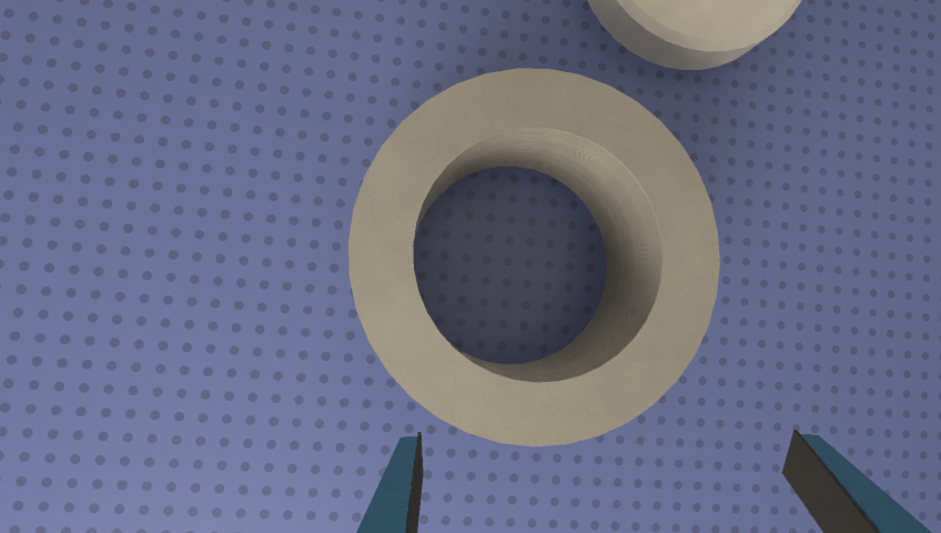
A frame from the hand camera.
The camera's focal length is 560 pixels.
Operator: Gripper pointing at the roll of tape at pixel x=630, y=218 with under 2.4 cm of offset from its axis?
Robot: No
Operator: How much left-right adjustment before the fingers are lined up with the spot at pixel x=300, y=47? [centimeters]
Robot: 9.3 to the left
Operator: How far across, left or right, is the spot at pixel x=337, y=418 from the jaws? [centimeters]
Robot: 7.7 to the left
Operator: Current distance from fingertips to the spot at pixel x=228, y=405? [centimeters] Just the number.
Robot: 14.0
